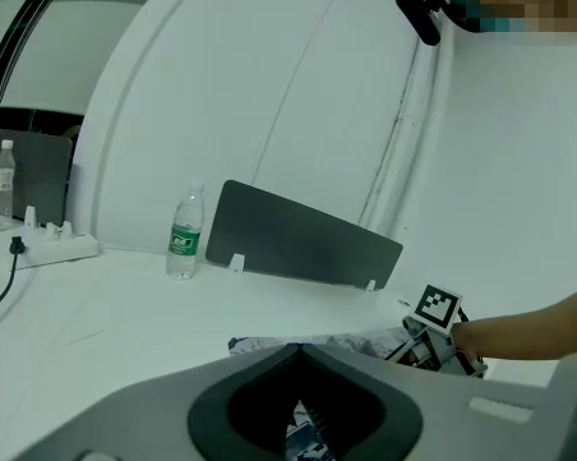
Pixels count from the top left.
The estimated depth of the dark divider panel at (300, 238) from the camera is 60.7 cm.
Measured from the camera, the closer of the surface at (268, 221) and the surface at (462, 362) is the surface at (462, 362).
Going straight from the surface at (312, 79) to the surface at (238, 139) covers 35.6 cm.
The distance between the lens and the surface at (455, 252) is 75.0 cm.
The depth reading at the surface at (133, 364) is 17.0 cm.
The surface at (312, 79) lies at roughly 61.4 cm from the camera.
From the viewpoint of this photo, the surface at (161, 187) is 52.7 cm away.
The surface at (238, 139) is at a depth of 58.2 cm.
